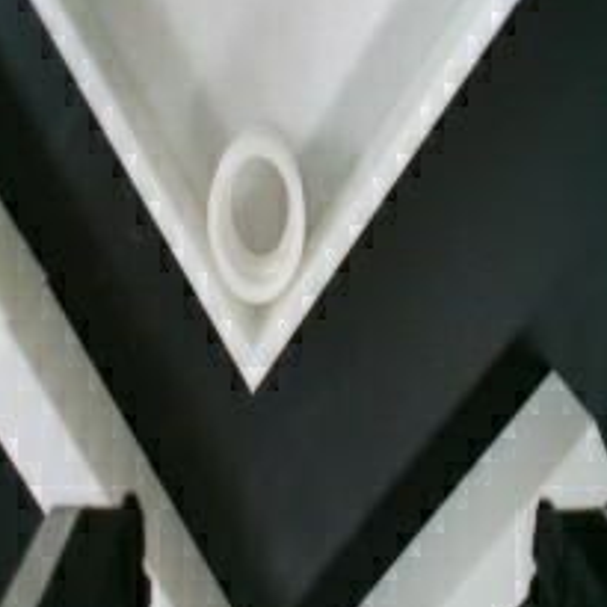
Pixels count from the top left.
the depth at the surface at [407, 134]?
14.9cm
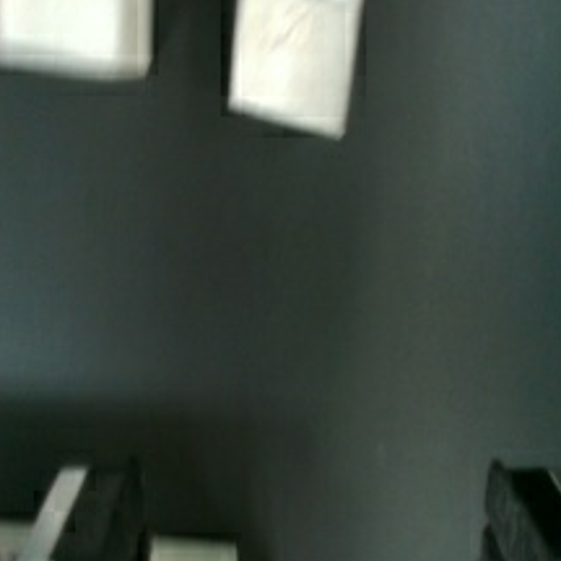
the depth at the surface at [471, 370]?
15.6cm
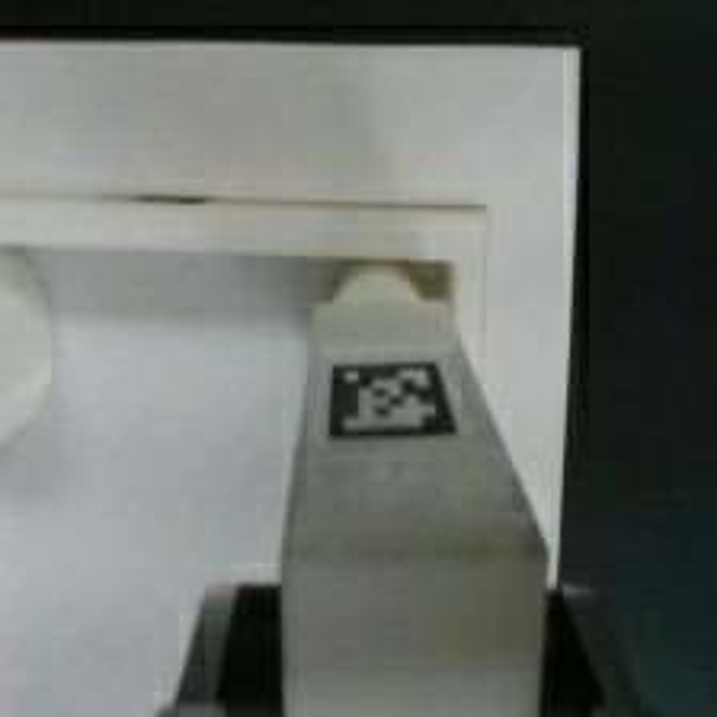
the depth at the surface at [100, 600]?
16.5cm
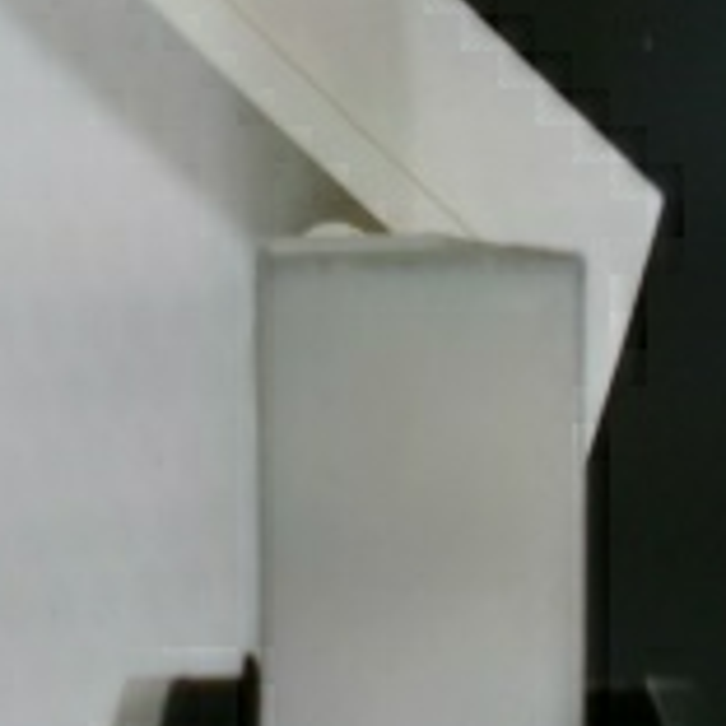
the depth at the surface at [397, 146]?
13.6cm
